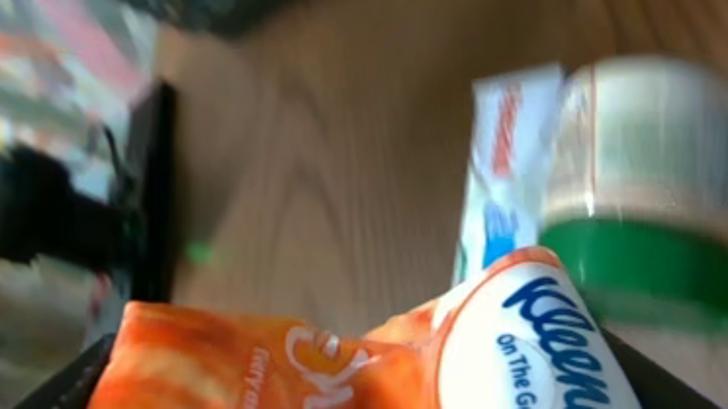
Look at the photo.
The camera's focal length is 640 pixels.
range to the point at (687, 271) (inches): 8
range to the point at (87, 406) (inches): 3
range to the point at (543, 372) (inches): 3
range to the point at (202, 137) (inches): 23
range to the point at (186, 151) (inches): 24
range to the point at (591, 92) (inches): 9
